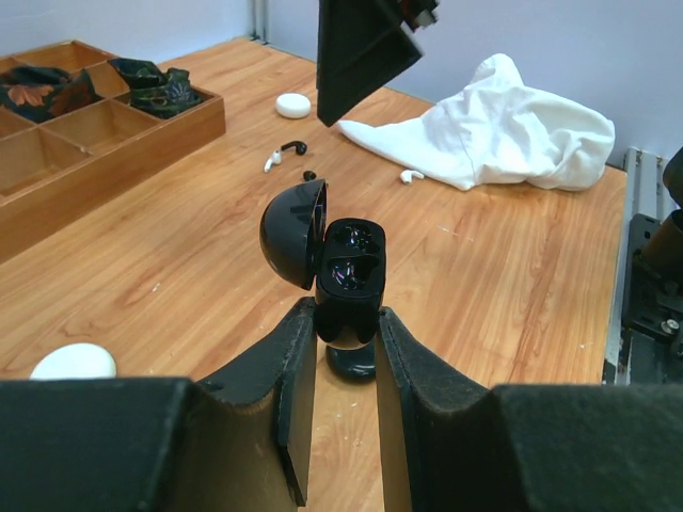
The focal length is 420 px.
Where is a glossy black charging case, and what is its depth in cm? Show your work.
Pixel: (345, 255)
Opposite edges: (286, 190), (377, 320)
Size in the image = √((377 - 286)² + (320 - 190)²) = 159 px
True size ≈ 4.7 cm
Depth = focal length × true size / size in the image = 420 × 4.7 / 159 = 12.4 cm
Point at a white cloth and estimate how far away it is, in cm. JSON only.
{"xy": [504, 130], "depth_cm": 52.2}
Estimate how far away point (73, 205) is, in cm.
38.1
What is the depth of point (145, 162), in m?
0.437
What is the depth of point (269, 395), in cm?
6.8
